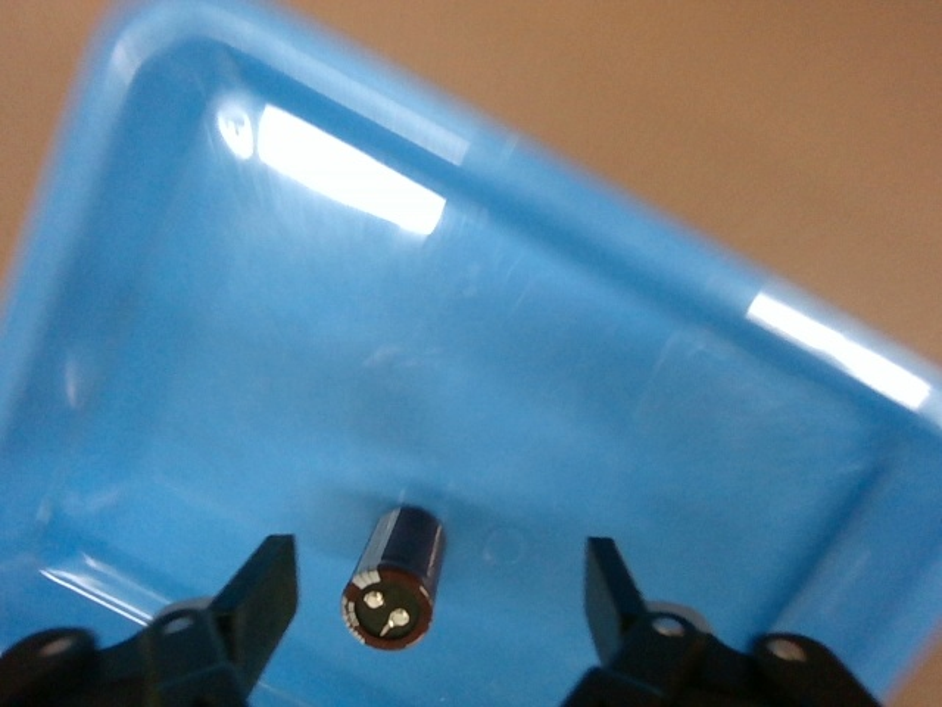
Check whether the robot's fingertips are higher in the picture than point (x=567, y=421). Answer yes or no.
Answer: No.
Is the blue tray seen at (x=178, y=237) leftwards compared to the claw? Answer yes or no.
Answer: Yes.
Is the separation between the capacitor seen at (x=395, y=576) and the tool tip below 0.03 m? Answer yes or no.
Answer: Yes.
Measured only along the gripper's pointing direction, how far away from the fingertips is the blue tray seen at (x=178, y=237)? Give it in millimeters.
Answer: 51 mm.
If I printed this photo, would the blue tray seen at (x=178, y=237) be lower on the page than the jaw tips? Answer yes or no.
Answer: No.
